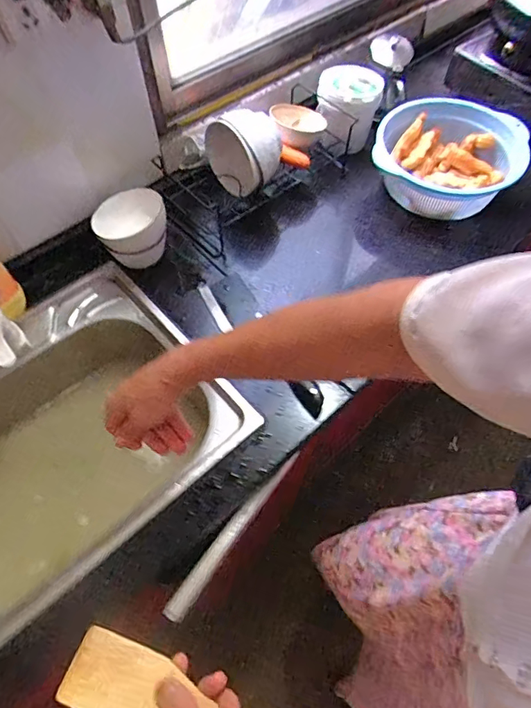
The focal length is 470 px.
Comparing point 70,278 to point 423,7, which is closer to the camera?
point 70,278

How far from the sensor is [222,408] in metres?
0.702

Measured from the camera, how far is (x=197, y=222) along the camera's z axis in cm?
83.8

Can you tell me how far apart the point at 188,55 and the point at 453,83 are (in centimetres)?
65.7

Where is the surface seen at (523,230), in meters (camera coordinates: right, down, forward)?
(0.594, -0.285, 1.059)

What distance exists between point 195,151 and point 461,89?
65.3 cm

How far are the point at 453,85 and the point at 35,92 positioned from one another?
34.95 inches

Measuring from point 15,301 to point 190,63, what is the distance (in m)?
0.841

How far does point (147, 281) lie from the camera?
0.801 m

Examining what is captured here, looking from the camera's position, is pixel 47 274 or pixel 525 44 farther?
pixel 525 44

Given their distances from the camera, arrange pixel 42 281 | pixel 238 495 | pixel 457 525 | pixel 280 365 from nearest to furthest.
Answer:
pixel 280 365 → pixel 457 525 → pixel 238 495 → pixel 42 281

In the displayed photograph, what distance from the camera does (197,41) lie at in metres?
1.100

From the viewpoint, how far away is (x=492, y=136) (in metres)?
0.845

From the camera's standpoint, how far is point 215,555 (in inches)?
26.20

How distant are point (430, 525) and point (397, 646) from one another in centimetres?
19.8

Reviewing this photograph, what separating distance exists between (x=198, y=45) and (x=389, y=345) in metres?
1.074

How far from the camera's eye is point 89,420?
0.876m

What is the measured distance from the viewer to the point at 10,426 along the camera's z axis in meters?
0.814

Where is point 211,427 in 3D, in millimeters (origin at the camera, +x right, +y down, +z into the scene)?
(-80, 108, 697)

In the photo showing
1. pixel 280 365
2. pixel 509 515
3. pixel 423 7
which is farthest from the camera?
pixel 423 7

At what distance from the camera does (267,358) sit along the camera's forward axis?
1.405 ft

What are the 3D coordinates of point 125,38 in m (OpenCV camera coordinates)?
(-0.189, -0.428, 0.615)

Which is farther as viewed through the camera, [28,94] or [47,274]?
[47,274]
